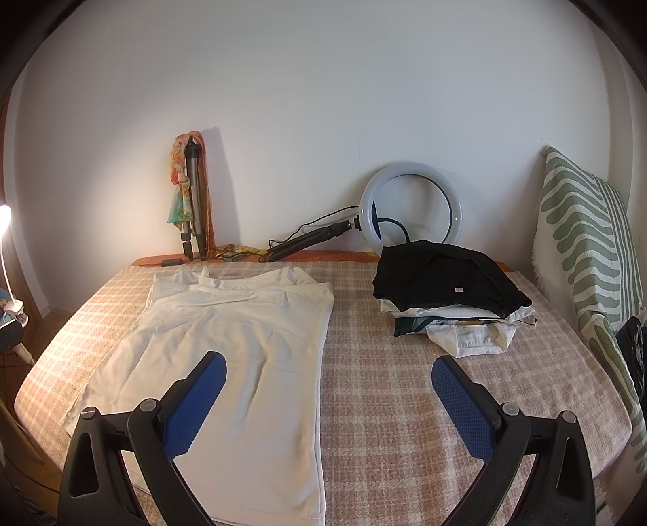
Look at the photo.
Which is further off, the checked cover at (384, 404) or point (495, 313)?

point (495, 313)

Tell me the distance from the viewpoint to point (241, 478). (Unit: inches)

5.7in

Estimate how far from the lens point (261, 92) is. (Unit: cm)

38.3cm

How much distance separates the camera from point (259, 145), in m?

0.439m

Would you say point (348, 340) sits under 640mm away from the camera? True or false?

true

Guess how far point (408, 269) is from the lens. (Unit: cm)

32.9cm

